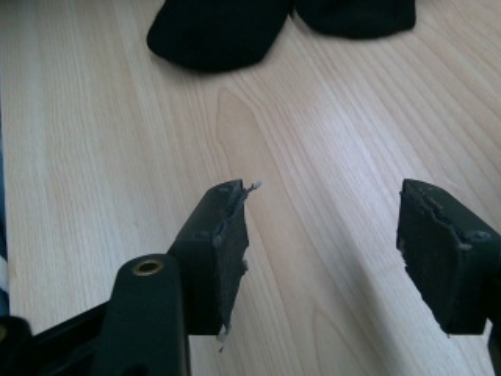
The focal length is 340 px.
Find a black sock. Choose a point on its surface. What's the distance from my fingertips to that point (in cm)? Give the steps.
Where the fingertips would meet: pixel (322, 207), depth ≈ 11.2 cm
Black sock: pixel (213, 35), depth ≈ 19.6 cm
Ahead = object depth - fingertip depth = 19.6 - 11.2 = 8.4 cm
Right of the fingertips ≈ -5.6 cm
Down from the fingertips ≈ -9.5 cm
Straight-line distance = √(ahead² + right² + down²) = √(8.4² + (-5.6)² + (-9.5)²) = 13.9 cm
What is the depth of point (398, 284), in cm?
14.3
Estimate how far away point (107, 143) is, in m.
0.186
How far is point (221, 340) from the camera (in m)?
0.139
